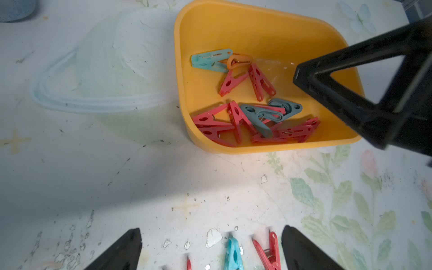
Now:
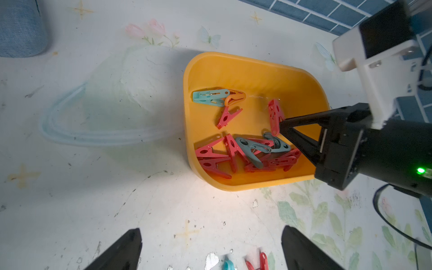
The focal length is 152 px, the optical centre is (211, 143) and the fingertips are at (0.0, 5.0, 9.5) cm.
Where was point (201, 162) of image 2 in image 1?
[201, 130]
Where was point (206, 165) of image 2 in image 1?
[206, 133]
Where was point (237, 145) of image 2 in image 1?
[243, 112]
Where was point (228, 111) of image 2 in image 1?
[232, 76]
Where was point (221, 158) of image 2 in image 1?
[223, 126]
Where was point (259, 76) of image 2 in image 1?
[267, 31]
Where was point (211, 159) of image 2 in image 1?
[212, 127]
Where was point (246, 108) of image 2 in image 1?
[253, 73]
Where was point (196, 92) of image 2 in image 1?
[195, 55]
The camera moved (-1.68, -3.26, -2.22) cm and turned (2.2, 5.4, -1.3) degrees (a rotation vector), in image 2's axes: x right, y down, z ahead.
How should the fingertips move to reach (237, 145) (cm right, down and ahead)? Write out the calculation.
Same point in image 1: (243, 112)
Lens distortion: small, but non-square pixels can throw off triangulation
Estimated depth ≈ 23.8 cm
Right of the camera ≈ 4.2 cm
Down from the camera ≈ 0.2 cm
From the fingertips = (right, down, depth) - fingertips = (4.2, 0.2, 23.8) - (0.0, 5.0, 9.5) = (4.2, -4.8, 14.3) cm
Would closing now pinch that exact spot? no
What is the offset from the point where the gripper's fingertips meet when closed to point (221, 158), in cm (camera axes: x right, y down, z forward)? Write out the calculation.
Same point in image 1: (223, 126)
Lens distortion: small, but non-square pixels can throw off triangulation
Estimated depth ≈ 22.6 cm
Right of the camera ≈ 1.5 cm
Down from the camera ≈ 2.0 cm
From the fingertips = (right, down, depth) - fingertips = (1.5, 2.0, 22.6) - (0.0, 5.0, 9.5) = (1.5, -3.0, 13.1) cm
Would closing now pinch that exact spot? no
